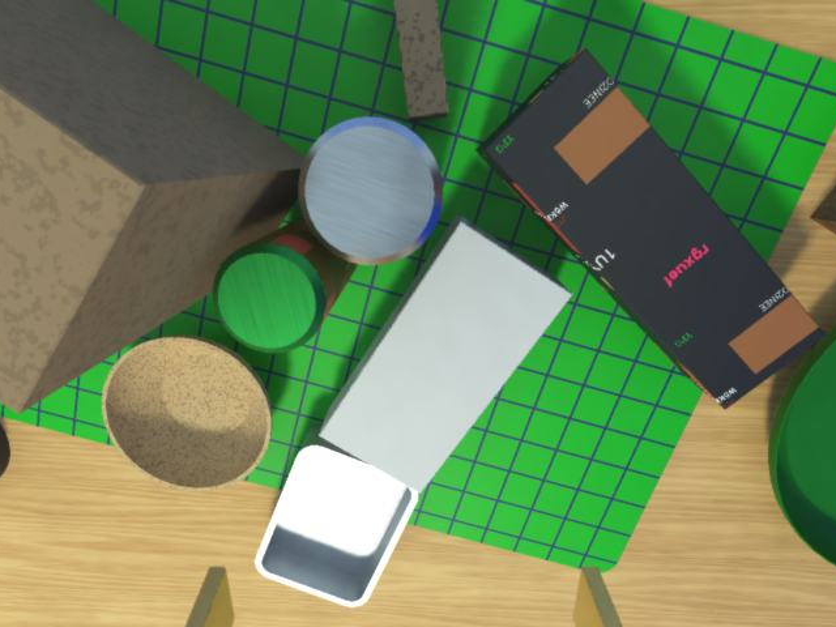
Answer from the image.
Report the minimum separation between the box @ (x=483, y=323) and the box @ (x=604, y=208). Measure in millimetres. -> Around 18 mm.
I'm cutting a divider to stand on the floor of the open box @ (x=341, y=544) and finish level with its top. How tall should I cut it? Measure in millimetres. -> Around 29 mm.
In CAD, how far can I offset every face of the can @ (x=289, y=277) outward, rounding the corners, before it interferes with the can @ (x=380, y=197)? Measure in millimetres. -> Around 7 mm.
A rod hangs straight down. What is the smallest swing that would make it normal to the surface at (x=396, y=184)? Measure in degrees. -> Around 0 deg.
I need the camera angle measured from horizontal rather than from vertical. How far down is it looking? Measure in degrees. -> Around 73 deg.
